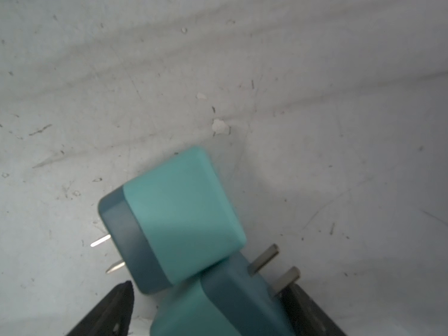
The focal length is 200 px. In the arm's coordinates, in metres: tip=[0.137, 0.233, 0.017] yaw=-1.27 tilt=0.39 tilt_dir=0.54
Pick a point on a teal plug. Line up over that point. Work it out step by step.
Teal plug: pixel (221, 316)
Going straight down, the gripper lands at: (209, 294)
Error right in the image: about 0.007 m
Error up in the image: about 0.005 m (measured in the arm's xy plane; from this camera angle, the point appears below the landing spot)
Image right, in the arm's axes = (cos(yaw), sin(yaw)) = (cos(-1.27), sin(-1.27)) = (0.296, -0.955)
Image up, in the arm's axes = (-sin(yaw), cos(yaw)) = (0.955, 0.296)
Move = error right * image right + error up * image up = 0.007 * (0.296, -0.955) + 0.005 * (0.955, 0.296) = (0.007, -0.005) m
New position = tip + move = (0.137, 0.233) + (0.007, -0.005) = (0.144, 0.228) m
Length of the move = sqrt(0.007^2 + (-0.005)^2) = 0.009 m
Lined up before moving (within 0.02 m)? 0.009 < 0.02, so yes
